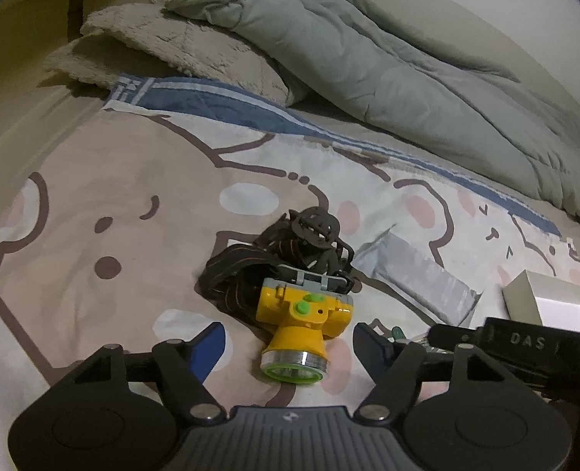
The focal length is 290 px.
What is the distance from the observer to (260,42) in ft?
1.330

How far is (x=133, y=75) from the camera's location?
0.378 meters

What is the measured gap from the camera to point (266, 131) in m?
0.387

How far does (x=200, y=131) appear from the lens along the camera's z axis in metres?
0.352

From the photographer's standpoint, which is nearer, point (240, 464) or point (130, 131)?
point (240, 464)

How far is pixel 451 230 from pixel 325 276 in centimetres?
23.1

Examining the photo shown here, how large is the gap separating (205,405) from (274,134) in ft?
1.223

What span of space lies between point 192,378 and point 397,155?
19.22 inches

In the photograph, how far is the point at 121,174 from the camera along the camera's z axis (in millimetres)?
276

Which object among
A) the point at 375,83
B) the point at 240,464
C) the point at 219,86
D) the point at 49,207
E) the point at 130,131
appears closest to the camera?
the point at 240,464

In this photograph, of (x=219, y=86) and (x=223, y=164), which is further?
(x=219, y=86)

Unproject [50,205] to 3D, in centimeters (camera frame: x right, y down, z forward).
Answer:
(-24.5, -3.8, 21.8)

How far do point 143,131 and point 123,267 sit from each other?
0.204 metres

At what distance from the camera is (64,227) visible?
0.697 feet

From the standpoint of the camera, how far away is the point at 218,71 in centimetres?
38.4

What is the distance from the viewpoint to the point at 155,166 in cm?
30.0

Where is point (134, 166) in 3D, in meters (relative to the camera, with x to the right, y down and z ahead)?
(-0.178, -0.082, 0.289)

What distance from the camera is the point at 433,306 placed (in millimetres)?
253

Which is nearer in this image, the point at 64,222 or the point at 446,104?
the point at 64,222

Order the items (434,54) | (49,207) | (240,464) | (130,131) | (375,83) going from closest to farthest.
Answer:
(240,464) → (49,207) → (130,131) → (375,83) → (434,54)

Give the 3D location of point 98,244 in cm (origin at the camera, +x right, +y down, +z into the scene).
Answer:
(-17.1, 0.4, 21.5)

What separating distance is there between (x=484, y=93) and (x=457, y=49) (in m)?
0.255

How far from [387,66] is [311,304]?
531mm
